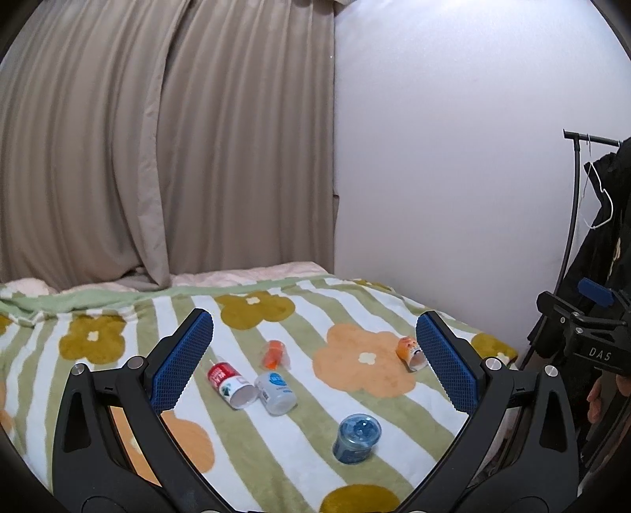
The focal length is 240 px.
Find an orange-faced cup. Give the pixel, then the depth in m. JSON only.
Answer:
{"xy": [410, 352], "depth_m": 0.539}

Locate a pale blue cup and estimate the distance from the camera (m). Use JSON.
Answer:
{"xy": [275, 393], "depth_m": 0.395}

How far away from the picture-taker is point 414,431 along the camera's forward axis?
0.350 meters

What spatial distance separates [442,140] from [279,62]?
99.8 cm

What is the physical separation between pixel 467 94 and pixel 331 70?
984 millimetres

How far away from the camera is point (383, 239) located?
1087 mm

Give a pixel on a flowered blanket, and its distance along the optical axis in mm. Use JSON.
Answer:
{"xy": [276, 454], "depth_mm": 300}

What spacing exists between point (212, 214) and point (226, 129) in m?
0.431

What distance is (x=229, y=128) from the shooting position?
3.423 feet

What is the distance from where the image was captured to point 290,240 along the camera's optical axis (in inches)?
52.79

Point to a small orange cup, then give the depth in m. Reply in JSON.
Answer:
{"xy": [274, 354], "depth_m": 0.563}

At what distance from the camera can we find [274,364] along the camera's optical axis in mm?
544

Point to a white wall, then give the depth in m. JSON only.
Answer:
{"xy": [454, 178], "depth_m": 0.761}

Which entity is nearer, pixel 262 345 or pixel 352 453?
pixel 352 453

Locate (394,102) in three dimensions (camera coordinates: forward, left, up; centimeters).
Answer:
(94.5, -37.0, 69.3)

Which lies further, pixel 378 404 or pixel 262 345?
pixel 262 345

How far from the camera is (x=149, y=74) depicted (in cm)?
68.5

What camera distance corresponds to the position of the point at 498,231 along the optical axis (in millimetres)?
629

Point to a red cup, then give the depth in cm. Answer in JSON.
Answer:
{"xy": [231, 385], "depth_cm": 39.4}

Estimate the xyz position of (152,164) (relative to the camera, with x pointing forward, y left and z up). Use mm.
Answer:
(734, 617, 325)

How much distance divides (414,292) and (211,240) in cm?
94.2

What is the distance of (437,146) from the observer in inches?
31.48

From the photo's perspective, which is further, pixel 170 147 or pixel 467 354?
pixel 170 147
